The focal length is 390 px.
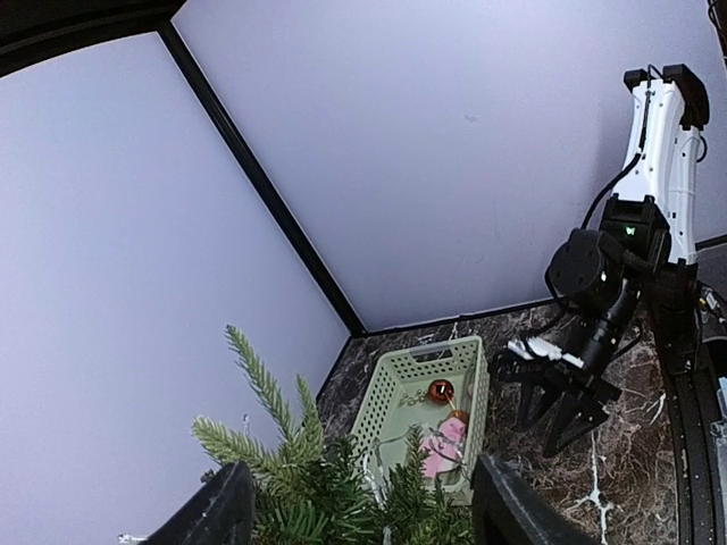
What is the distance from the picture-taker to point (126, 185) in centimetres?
63.2

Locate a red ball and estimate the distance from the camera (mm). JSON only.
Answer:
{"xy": [441, 392], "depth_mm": 657}

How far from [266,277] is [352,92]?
446mm

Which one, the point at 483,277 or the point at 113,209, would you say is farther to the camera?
the point at 483,277

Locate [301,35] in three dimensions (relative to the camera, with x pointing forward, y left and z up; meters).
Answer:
(0.670, 0.103, 0.473)

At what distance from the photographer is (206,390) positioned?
68.2cm

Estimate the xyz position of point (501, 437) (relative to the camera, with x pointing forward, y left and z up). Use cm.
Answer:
(54.4, -23.1, -25.5)

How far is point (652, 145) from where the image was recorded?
13.49 inches

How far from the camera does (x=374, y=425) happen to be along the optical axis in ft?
2.172

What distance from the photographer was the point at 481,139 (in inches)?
26.44

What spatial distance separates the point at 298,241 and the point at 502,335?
21.06 inches

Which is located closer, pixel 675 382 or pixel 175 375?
pixel 675 382

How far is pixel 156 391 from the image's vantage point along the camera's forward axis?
601 millimetres

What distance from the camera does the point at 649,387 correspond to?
1.474 ft

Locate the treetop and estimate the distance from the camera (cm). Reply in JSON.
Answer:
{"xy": [318, 489], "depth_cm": 17.8}

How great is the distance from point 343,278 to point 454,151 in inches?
18.03

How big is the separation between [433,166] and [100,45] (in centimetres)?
75.2

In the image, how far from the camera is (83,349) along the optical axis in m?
0.513

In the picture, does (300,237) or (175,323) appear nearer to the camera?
(175,323)
